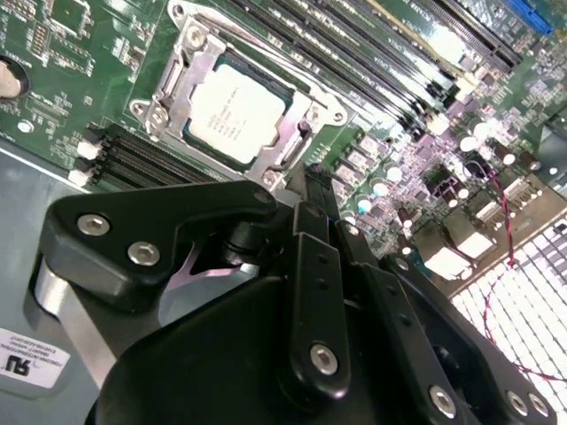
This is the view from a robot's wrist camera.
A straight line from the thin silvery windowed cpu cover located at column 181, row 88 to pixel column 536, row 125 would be 190 millimetres long.
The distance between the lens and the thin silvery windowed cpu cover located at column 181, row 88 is 179 millimetres.
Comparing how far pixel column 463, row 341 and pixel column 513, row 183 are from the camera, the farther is pixel column 513, row 183.
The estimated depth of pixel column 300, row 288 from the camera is 78 millimetres.
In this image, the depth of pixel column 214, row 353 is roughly 63 millimetres.
